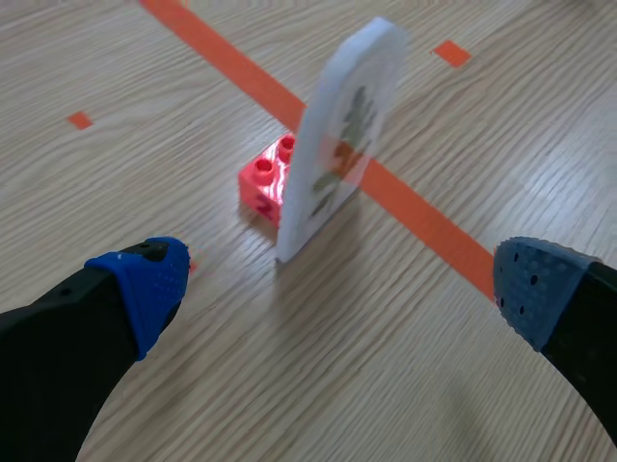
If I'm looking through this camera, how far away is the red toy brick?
Around 0.152 m
